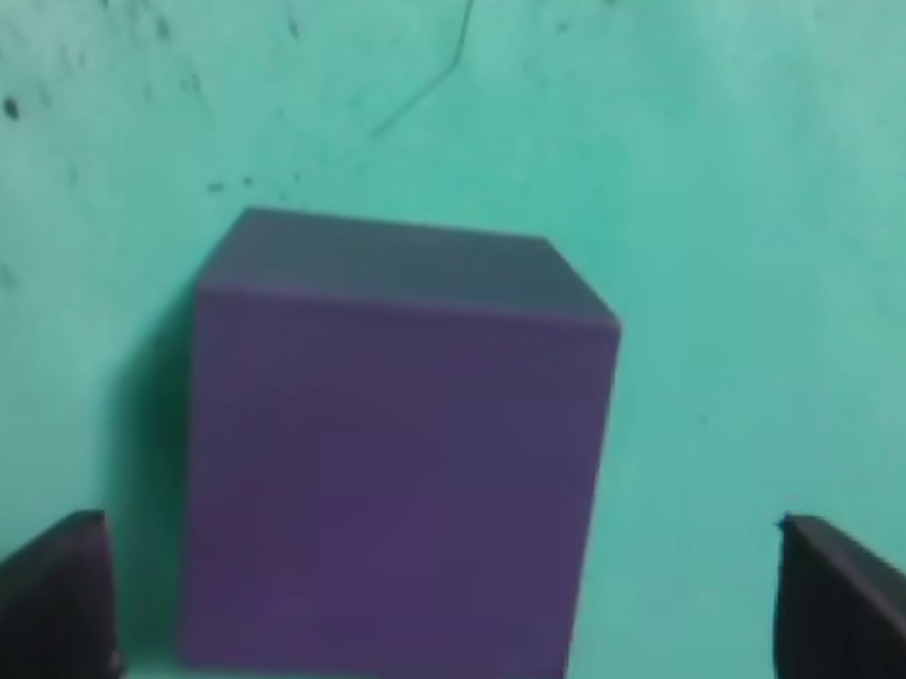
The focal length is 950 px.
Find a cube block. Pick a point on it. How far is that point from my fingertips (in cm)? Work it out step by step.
Where the fingertips would meet: pixel (437, 504), depth ≈ 12.1 cm
Cube block: pixel (385, 487), depth ≈ 12.5 cm
Forward = object depth - fingertip depth = 12.5 - 12.1 = 0.4 cm
Right of the fingertips ≈ -0.7 cm
Down from the fingertips ≈ -0.1 cm
Distance = √(forward² + right² + down²) = √(0.4² + (-0.7)² + (-0.1)²) = 0.8 cm
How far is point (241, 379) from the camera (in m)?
0.119
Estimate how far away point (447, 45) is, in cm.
16.4
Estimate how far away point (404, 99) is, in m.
0.165
